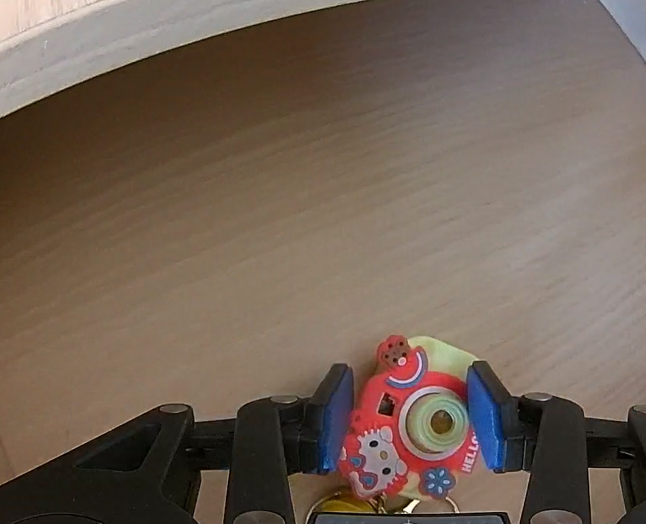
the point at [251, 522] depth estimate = 0.06 m
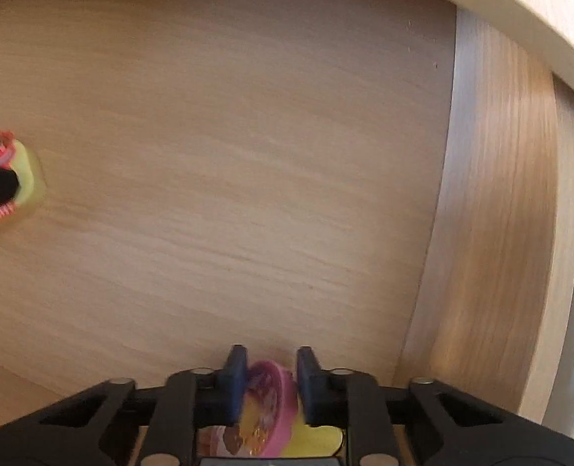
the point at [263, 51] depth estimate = 0.18 m
